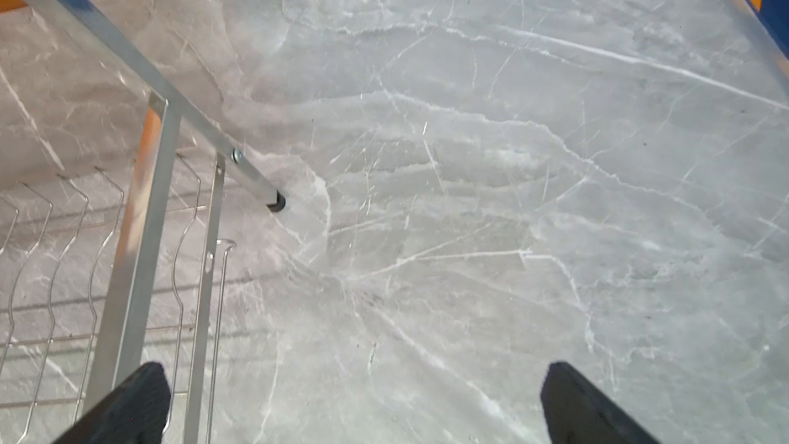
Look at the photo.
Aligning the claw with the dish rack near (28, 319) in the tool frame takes 30 centimetres to the left and 17 centimetres down.
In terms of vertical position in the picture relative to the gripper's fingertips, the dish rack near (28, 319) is further up.
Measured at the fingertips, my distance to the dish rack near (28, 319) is 38 centimetres.
